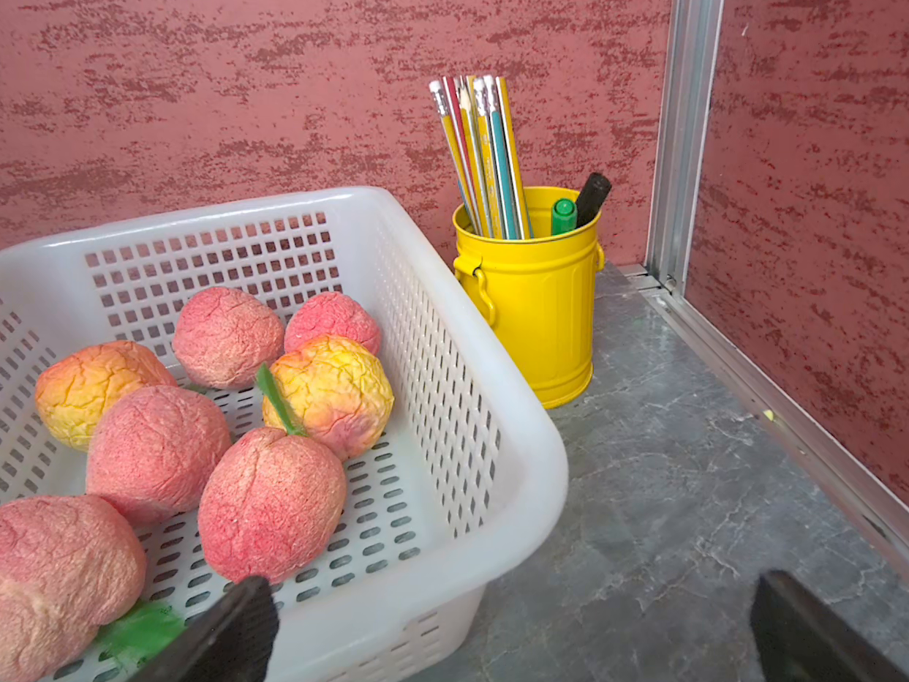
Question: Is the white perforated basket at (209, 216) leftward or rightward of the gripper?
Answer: left

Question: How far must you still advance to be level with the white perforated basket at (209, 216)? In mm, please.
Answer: around 285 mm

